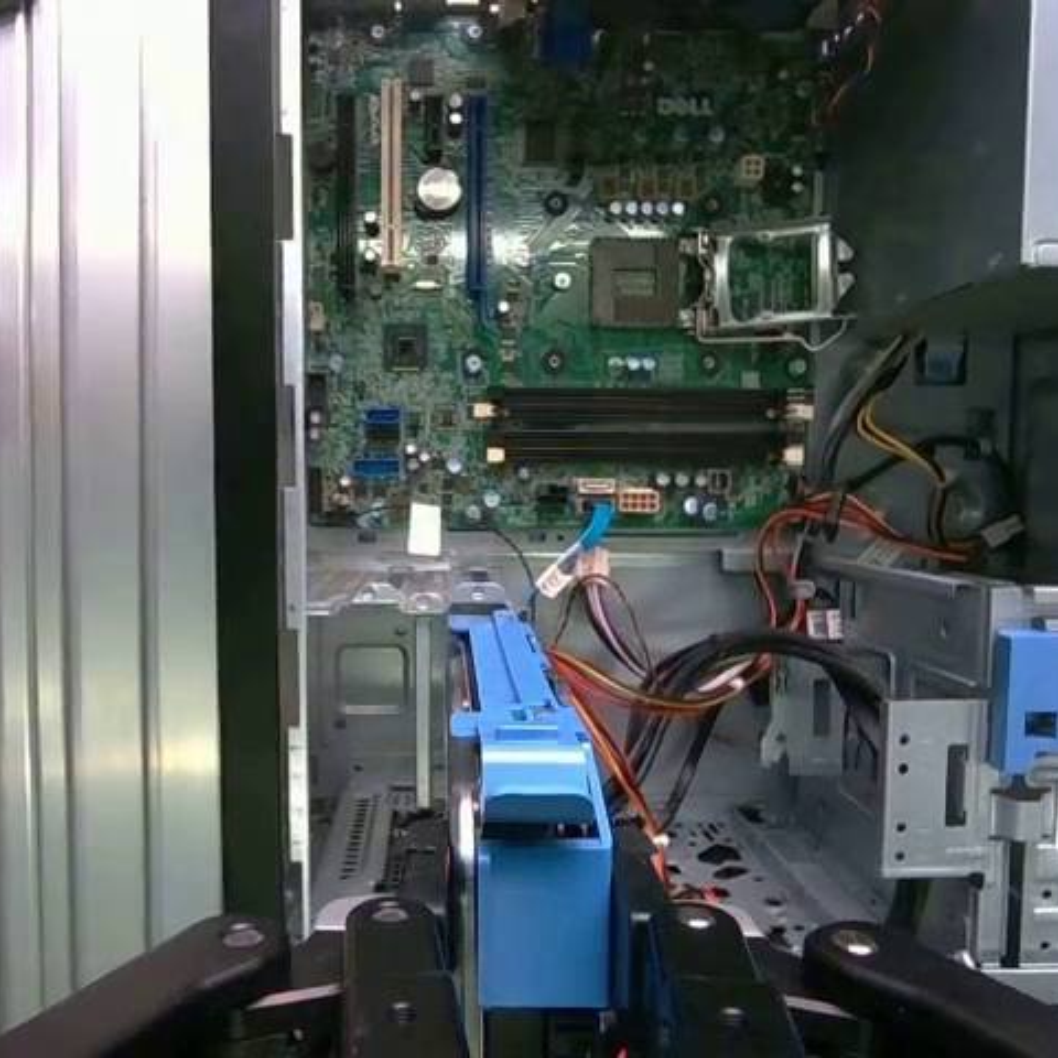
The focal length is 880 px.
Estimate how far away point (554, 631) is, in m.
0.44
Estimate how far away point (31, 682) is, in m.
0.45
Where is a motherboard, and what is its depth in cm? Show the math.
Pixel: (567, 247)
Opposite edges: (568, 47), (568, 525)
Span in pixels = 525 - 47 = 478 px
True span ≈ 22.9 cm
Distance from the camera = focal length × true span / span in pixels = 880 × 22.9 / 478 = 42.2 cm
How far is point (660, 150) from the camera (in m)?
0.42
